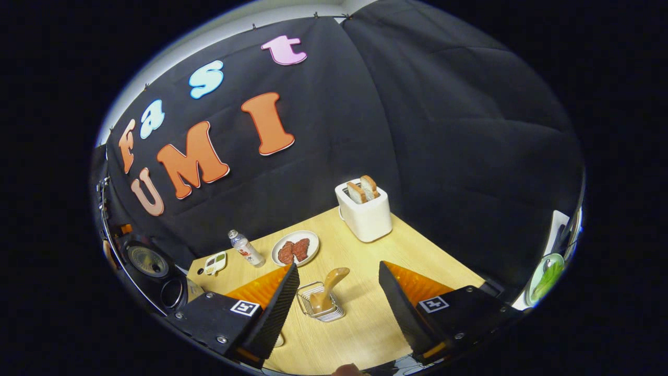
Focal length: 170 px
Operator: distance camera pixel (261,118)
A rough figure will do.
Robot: 612 millimetres
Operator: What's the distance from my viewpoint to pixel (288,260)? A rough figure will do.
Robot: 537 millimetres
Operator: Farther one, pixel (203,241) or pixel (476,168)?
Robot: pixel (203,241)
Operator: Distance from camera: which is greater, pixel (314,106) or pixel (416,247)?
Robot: pixel (314,106)
